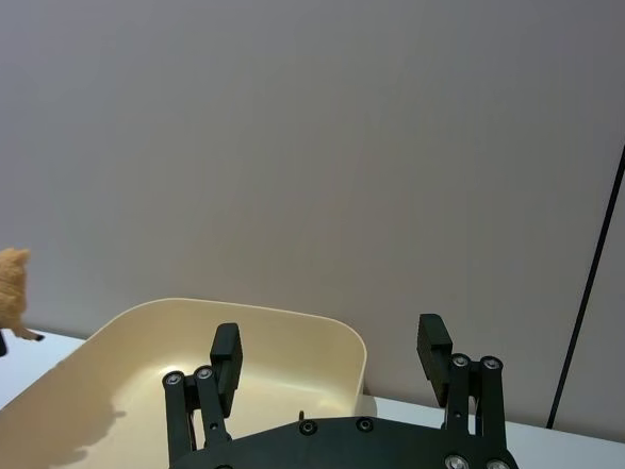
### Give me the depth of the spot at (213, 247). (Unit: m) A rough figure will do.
The camera is 0.40 m from the spot at (213, 247).

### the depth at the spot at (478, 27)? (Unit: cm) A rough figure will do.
Close to 27 cm.

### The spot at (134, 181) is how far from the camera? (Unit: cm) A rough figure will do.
I'd say 39 cm.

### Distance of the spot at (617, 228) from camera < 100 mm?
no

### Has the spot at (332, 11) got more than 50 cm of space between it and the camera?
no

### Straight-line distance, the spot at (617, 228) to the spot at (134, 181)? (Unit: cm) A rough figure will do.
I'd say 40 cm.

